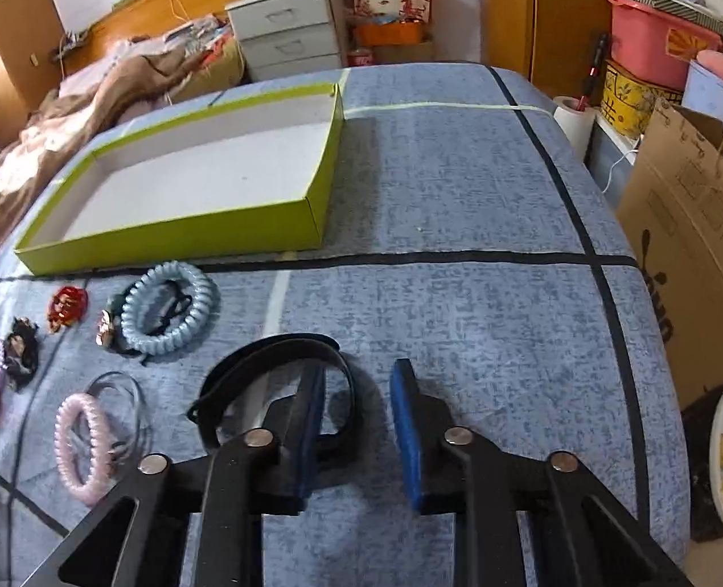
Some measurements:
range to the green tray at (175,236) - 164 mm
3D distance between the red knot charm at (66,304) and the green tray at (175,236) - 100 mm
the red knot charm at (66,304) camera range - 167 mm
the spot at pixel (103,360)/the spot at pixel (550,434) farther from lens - The spot at pixel (103,360)
